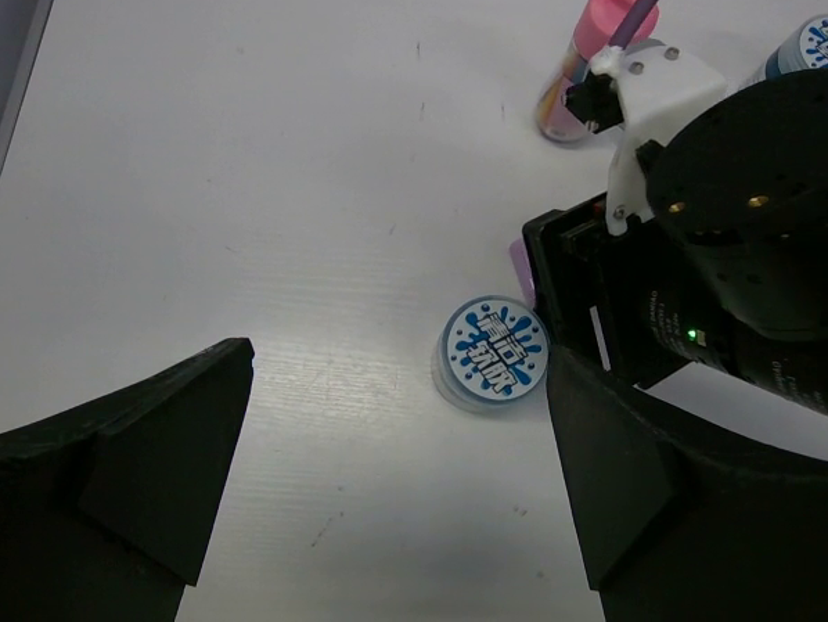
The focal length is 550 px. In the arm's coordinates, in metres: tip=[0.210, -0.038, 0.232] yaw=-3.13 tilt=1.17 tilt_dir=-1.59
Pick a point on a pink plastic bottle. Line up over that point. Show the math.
Pink plastic bottle: at (609, 2)
Going straight down, the gripper lands at: (384, 415)
Gap right in the picture ≈ 0.122 m
Gap up in the picture ≈ 0.226 m
Picture right, in the arm's axes = (cos(yaw), sin(yaw)) = (cos(-3.13), sin(-3.13)) = (-1.000, -0.012)
Picture up, in the arm's axes = (-sin(yaw), cos(yaw)) = (0.012, -1.000)
Move = gap right × picture right + gap up × picture up = 0.122 × (-1.000, -0.012) + 0.226 × (0.012, -1.000) = (-0.119, -0.227) m
Target = tip + move = (0.210, -0.038) + (-0.119, -0.227) = (0.091, -0.265) m
Distance to move = √((-0.119)² + (-0.227)²) = 0.256 m
Lined up before the move (within 0.02 m)? 0.256 ≥ 0.02, so no
